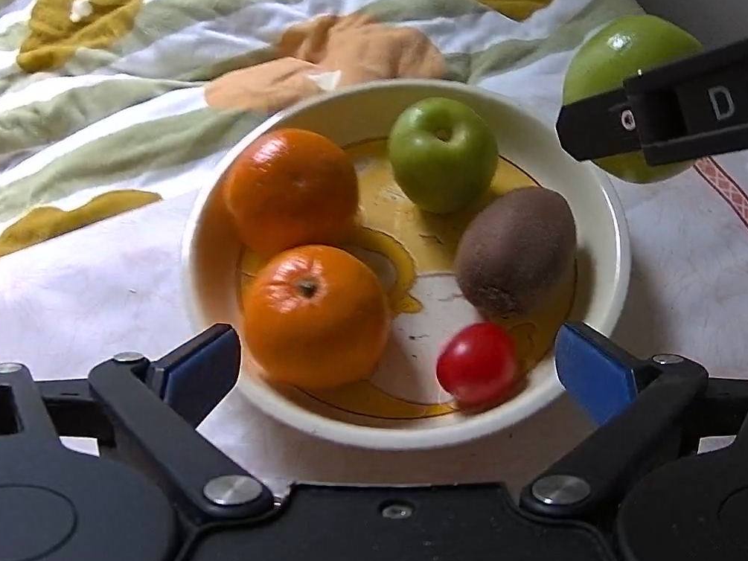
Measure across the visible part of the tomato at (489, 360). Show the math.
Physical span ≈ 3.3 cm
Edges: (445, 390), (516, 343)
Apparent span = √((516 − 445)² + (390 − 343)²) = 85 px
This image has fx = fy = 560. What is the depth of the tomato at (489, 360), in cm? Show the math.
Distance from the camera = focal length × physical span / apparent span = 560 × 3.3 / 85 = 21.7 cm
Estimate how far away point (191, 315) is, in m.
0.22
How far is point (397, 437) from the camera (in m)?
0.18
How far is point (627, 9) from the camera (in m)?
0.64
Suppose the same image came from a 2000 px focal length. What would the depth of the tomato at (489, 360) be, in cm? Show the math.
Distance from the camera = focal length × physical span / apparent span = 2000 × 3.3 / 85 = 77.6 cm
